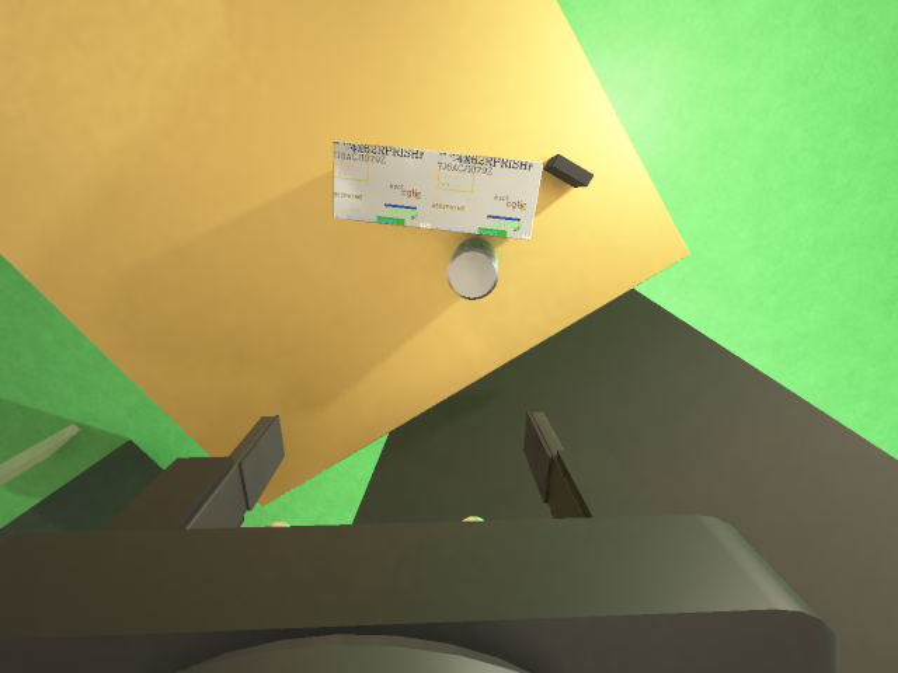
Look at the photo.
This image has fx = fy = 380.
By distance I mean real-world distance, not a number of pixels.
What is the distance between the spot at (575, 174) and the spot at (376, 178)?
9.4 in
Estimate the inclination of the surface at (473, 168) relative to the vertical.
90 degrees
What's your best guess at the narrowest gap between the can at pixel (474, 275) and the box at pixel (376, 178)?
0.7 in
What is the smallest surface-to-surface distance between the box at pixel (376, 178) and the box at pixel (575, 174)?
0.7 in
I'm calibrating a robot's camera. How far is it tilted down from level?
69 degrees
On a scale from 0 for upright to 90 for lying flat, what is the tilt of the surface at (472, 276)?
90 degrees
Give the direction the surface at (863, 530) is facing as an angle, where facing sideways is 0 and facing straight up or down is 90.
0 degrees
